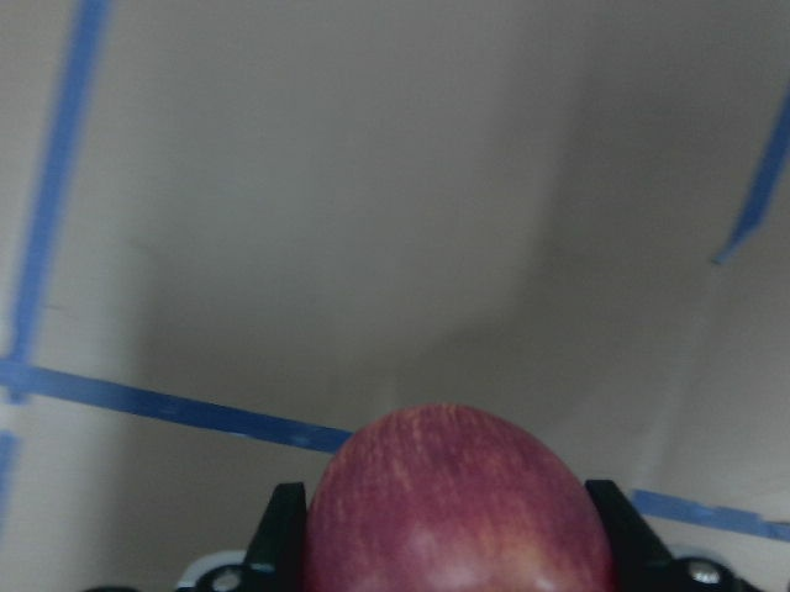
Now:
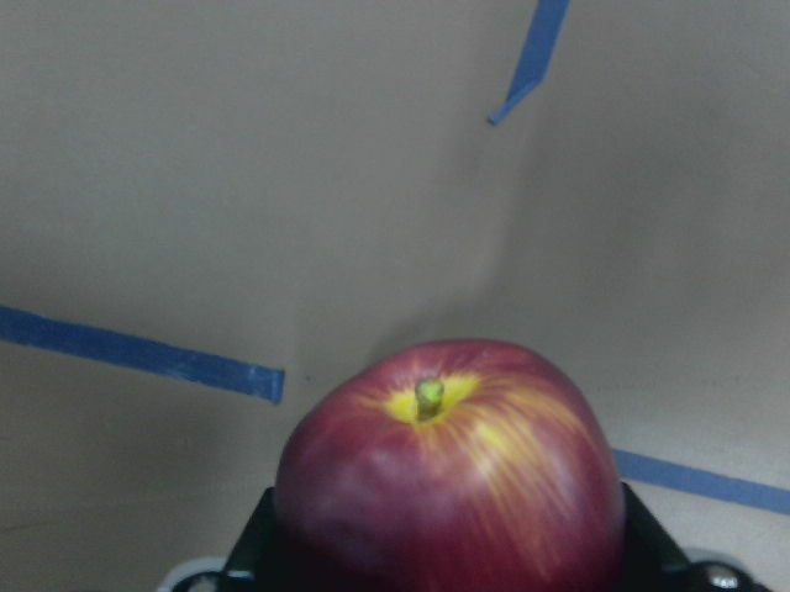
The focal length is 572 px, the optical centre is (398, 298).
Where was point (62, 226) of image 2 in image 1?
[380, 367]
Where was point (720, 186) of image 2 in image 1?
out of view
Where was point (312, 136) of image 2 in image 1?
[570, 286]
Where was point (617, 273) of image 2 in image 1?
out of view
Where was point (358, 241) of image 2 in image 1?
[603, 365]
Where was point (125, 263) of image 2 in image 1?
[425, 392]
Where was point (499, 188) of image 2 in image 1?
[720, 315]
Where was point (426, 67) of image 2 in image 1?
[663, 223]
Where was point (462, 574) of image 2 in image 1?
out of view
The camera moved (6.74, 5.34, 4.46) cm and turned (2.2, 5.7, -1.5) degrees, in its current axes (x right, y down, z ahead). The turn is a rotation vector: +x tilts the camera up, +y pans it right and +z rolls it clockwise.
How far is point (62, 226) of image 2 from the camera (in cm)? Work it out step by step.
In image 1: (380, 367)
Lens distortion: small
Without the rotation = (380, 367) rotated by (-2.2, -5.7, 1.5) degrees = (320, 389)
Shift in x = 320 - 62 = 258 px
Pixels from centre = 320 - 398 = -78 px
Depth = (focal length × move right - pixels from centre × move ahead) / shift = (572 × 6.74 - (-78) × 4.46) / 258 = (3855.28 - (-347.88)) / 258 = 4203.16 / 258 = 16.3 cm
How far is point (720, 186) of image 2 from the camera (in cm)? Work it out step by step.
In image 1: out of view, so can't triangulate
Estimated depth ≈ 19.8 cm
